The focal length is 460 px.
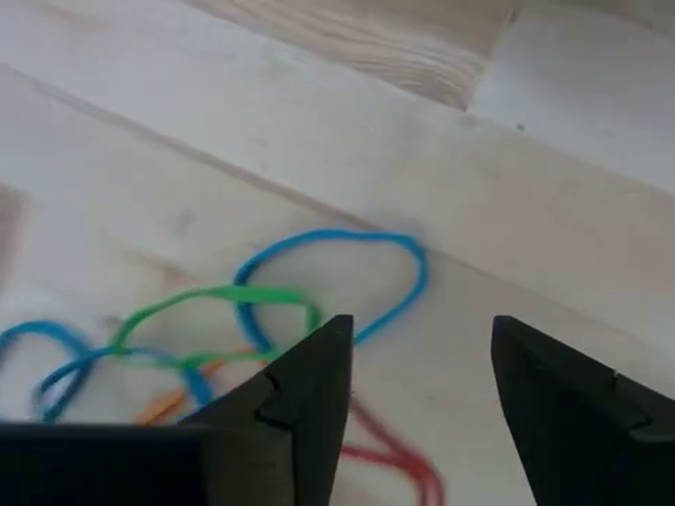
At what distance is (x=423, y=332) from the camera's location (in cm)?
15.4

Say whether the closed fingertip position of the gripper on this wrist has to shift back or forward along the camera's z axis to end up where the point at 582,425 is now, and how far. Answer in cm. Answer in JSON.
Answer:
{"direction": "back", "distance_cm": 4.4}

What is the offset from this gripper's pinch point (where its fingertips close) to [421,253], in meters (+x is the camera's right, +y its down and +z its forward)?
(0.007, -0.019, 0.042)

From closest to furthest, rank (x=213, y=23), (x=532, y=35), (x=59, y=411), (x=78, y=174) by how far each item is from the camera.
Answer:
(x=532, y=35) < (x=213, y=23) < (x=78, y=174) < (x=59, y=411)

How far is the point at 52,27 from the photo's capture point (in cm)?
17.4

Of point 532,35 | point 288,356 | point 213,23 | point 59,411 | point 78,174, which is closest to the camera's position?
point 288,356

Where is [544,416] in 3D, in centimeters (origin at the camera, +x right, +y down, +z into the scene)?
(3.6, 2.8, 7.5)

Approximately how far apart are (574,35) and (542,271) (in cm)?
7.1

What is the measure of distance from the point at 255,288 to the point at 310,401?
102 mm

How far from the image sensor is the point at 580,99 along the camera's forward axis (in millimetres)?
129

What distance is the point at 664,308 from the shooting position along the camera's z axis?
0.131 m

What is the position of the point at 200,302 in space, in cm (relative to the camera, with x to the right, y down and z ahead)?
(-5.1, 1.9, 17.6)

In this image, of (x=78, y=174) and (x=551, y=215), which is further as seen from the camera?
(x=78, y=174)

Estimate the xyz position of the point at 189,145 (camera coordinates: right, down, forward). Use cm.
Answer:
(-5.2, -3.8, 16.7)

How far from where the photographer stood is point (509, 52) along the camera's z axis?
0.133m

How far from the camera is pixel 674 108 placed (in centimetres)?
12.2

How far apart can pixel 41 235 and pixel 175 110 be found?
0.255ft

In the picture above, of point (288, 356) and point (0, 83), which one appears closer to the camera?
point (288, 356)

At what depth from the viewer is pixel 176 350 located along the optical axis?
0.183 m

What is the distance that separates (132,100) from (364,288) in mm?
107

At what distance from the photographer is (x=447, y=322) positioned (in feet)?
0.496

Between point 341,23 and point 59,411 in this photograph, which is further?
point 59,411

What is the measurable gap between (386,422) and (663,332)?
0.317 ft

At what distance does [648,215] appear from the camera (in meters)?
0.129

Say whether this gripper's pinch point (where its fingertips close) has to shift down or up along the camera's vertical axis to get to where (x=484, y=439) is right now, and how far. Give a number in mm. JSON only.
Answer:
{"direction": "down", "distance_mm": 46}

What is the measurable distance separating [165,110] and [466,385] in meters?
0.143

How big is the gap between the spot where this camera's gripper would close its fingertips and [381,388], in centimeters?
6.2
